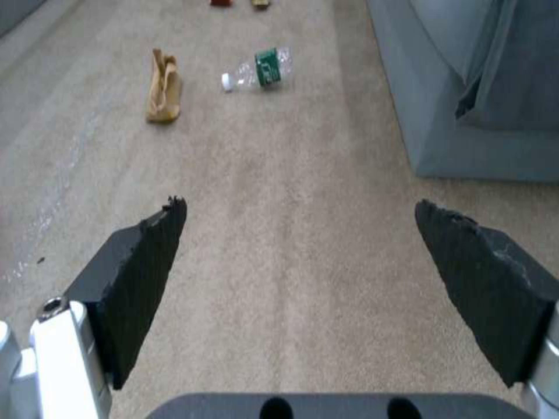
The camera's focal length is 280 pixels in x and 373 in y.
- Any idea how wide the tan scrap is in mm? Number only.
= 73
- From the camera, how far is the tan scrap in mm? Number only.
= 688
